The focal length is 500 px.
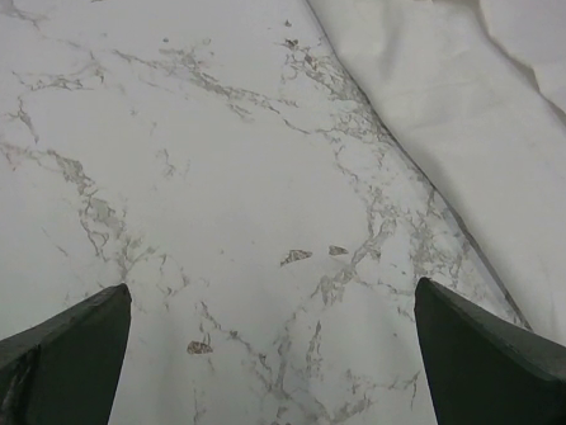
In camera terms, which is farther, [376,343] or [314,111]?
[314,111]

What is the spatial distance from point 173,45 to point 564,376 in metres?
0.290

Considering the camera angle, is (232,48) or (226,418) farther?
(232,48)

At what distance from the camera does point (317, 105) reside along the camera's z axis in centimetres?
29.2

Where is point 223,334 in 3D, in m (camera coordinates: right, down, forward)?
(-0.026, 0.053, 0.214)

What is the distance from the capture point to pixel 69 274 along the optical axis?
225 millimetres

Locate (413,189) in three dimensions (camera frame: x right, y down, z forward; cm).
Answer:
(6.8, -1.2, 26.3)

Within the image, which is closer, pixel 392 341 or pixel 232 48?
pixel 392 341

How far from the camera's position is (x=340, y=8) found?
1.090ft

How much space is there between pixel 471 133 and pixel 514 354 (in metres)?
0.208

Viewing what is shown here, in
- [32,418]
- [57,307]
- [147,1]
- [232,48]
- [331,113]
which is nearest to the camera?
[32,418]

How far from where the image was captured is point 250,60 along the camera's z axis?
30.9cm

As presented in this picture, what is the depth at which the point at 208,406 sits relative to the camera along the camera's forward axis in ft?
0.648

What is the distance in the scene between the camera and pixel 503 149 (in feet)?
0.903

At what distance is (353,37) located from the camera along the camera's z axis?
1.044 feet

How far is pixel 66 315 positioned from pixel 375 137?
8.08 inches

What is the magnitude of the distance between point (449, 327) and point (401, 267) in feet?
0.380

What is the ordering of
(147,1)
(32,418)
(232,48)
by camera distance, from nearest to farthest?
(32,418) < (232,48) < (147,1)

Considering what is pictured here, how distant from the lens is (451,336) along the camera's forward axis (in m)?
0.121

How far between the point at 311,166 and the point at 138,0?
17.5cm

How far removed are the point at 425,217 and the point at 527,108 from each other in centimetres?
10.5

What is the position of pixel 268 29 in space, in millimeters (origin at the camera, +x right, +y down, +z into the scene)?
(-9, -118, 326)

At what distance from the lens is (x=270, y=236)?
242 mm
